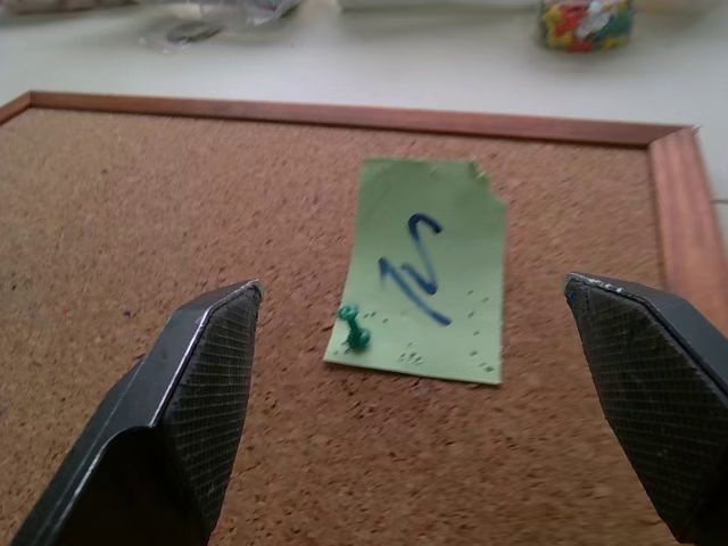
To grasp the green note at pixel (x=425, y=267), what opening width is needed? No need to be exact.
About 5 cm
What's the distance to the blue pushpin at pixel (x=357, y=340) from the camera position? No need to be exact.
About 13 cm
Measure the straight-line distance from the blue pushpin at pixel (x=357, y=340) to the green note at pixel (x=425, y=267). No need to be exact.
About 4 cm
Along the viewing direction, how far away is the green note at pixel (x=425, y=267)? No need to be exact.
About 15 cm
